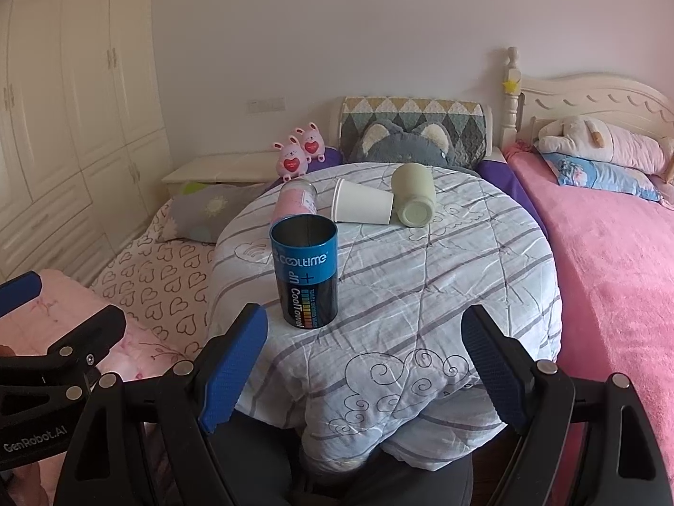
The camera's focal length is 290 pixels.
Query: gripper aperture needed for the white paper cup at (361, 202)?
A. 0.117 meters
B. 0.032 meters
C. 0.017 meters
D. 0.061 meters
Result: D
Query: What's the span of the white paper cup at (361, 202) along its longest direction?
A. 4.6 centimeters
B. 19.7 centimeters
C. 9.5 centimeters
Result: C
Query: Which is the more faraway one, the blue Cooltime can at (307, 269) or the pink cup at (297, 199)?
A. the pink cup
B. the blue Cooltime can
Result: A
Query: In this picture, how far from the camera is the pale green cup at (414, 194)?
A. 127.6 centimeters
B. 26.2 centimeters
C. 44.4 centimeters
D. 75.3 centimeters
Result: C
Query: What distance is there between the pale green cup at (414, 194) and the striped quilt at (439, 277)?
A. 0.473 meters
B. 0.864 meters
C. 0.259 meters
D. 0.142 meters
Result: D
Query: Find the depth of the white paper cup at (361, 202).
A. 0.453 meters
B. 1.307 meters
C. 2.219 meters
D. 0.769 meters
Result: A
